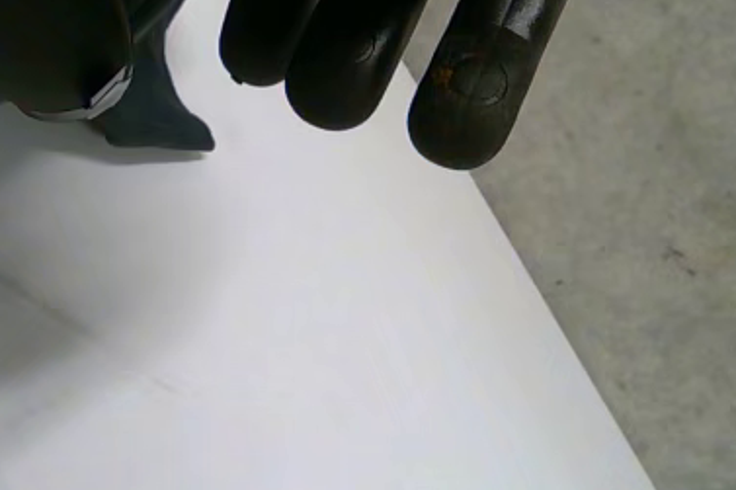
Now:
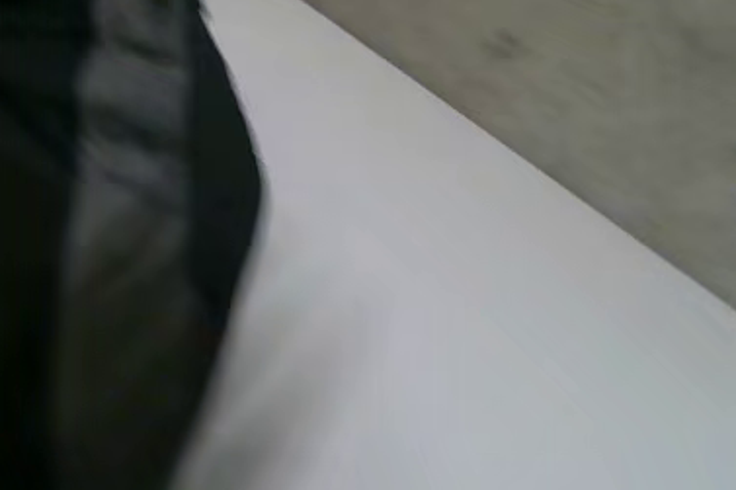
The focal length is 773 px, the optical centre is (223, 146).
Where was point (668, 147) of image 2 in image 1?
[607, 218]
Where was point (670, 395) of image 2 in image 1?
[521, 446]
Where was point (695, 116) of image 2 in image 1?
[646, 199]
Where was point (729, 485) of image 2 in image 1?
out of view
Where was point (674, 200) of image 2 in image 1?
[590, 269]
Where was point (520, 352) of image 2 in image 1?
[407, 355]
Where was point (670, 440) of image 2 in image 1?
[507, 488]
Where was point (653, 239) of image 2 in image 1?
[553, 296]
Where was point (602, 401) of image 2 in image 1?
[462, 430]
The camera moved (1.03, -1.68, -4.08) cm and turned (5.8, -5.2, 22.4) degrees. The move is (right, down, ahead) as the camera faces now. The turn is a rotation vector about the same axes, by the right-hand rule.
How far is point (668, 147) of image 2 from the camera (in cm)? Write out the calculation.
Same point in image 1: (607, 218)
Lens distortion: small
Without the rotation = (607, 218) rotated by (-5.8, 5.2, -22.4) degrees = (713, 126)
Shift in x = 713 - 668 = 45 px
Pixels from centre = 713 - 223 = 490 px
Depth = (focal length * move right - pixels from centre * move ahead) / shift = (773 * 1.03 - 490 * (-4.08)) / 45 = (796.19 - (-1999.2)) / 45 = 2795.39 / 45 = 62.1 cm
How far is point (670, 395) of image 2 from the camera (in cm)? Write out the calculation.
Same point in image 1: (521, 446)
Lens distortion: small
Without the rotation = (521, 446) rotated by (-5.8, 5.2, -22.4) degrees = (734, 389)
Shift in x = 734 - 670 = 64 px
Pixels from centre = 734 - 223 = 511 px
Depth = (focal length * move right - pixels from centre * move ahead) / shift = (773 * 1.03 - 511 * (-4.08)) / 64 = (796.19 - (-2084.88)) / 64 = 2881.07 / 64 = 45.0 cm
